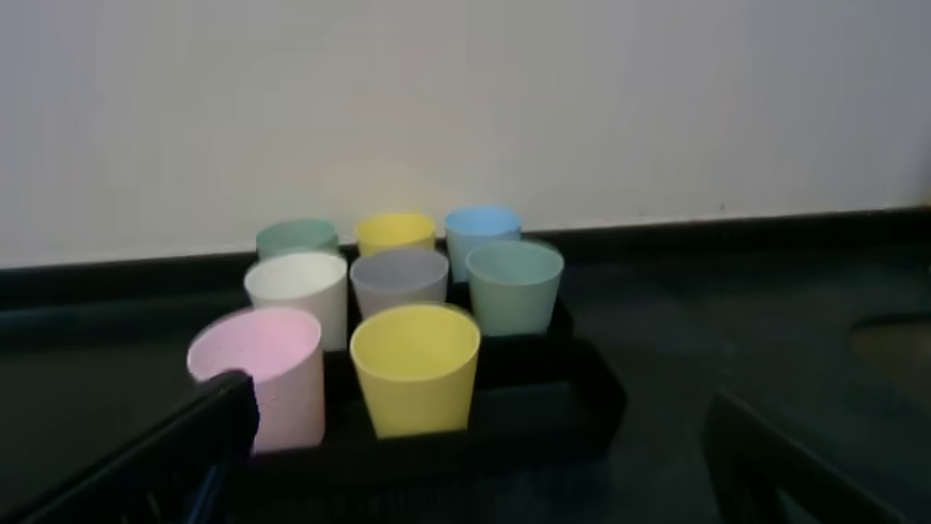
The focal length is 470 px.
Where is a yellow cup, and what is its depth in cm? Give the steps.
Location: (415, 341)
Endpoints: (411, 306), (424, 432)
Span in the image = √((424 − 411)² + (432 − 306)²) = 127 px
Physical span ≈ 7.9 cm
Distance from the camera = focal length × physical span ÷ span in the image = 470 × 7.9 ÷ 127 = 29.2 cm
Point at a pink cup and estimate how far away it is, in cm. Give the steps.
Location: (259, 341)
Endpoints: (251, 310), (261, 451)
Span in the image = √((261 − 251)² + (451 − 310)²) = 141 px
Physical span ≈ 8.8 cm
Distance from the camera = focal length × physical span ÷ span in the image = 470 × 8.8 ÷ 141 = 29.3 cm
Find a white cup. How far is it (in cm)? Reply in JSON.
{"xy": [296, 281], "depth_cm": 38.3}
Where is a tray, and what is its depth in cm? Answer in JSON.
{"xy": [550, 402], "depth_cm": 35.2}
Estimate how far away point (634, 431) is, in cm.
32.6
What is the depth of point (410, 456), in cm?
28.1
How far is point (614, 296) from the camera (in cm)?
48.8
